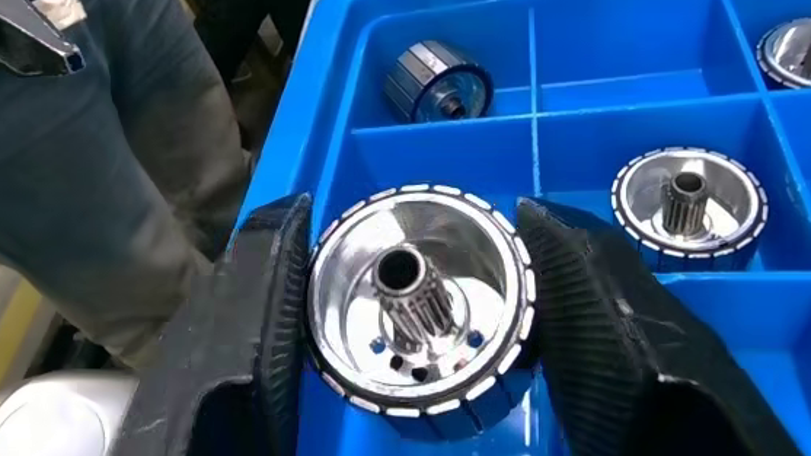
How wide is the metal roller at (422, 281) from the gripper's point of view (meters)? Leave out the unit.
0.032
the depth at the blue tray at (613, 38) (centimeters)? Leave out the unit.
18.6
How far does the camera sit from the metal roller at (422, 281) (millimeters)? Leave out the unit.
80
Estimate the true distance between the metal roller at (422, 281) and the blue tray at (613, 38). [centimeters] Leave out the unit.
14.3
